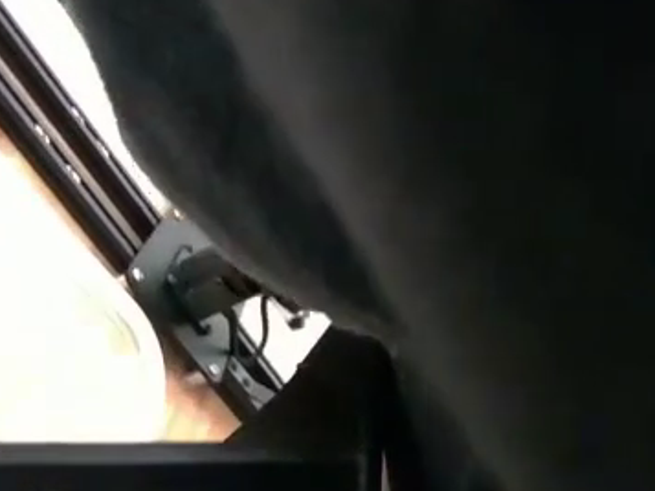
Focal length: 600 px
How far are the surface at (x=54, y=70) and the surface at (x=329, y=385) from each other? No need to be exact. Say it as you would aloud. Twenty inches.
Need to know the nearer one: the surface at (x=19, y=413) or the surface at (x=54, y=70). The surface at (x=19, y=413).
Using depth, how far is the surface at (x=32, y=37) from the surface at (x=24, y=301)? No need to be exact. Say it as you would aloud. Nine inches.
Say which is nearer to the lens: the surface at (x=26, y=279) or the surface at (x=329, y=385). The surface at (x=329, y=385).
